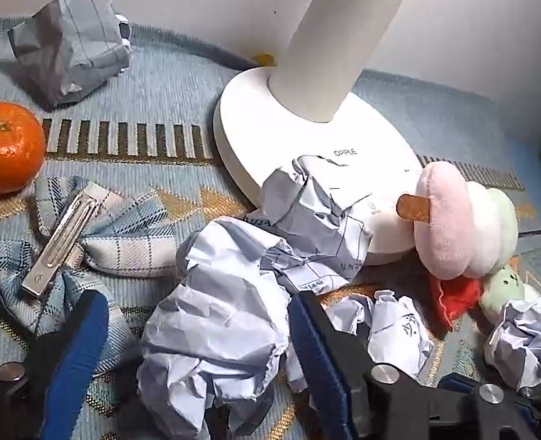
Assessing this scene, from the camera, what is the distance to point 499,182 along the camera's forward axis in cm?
38.0

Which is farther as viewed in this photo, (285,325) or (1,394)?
(285,325)

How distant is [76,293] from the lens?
12.1cm

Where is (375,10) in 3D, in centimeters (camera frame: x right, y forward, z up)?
(6.3, 18.3, 11.2)

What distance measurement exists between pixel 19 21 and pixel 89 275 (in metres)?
0.18

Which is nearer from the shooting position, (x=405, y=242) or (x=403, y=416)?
(x=403, y=416)

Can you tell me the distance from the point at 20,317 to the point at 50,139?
0.327ft

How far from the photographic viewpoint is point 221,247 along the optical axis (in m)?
0.12

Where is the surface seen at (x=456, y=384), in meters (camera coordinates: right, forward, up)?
(0.093, 0.158, -0.078)

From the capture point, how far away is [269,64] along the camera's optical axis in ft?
0.92

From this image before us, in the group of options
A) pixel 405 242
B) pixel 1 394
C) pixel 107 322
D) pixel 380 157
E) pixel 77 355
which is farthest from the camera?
pixel 380 157

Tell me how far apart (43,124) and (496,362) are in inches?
11.51

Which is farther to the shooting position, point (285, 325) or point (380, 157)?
point (380, 157)

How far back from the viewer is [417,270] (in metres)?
0.23

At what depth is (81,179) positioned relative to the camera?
14.4 centimetres

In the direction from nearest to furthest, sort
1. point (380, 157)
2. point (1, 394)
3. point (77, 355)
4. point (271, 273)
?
point (1, 394) < point (77, 355) < point (271, 273) < point (380, 157)

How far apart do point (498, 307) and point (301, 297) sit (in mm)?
179

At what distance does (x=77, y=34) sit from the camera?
16.0 cm

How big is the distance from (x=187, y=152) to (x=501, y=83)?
0.42 m

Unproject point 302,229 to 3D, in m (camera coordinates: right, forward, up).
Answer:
(0.013, 0.156, -0.004)

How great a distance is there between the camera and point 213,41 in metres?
0.26

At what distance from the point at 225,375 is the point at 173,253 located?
0.07 metres

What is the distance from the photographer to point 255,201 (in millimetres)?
191
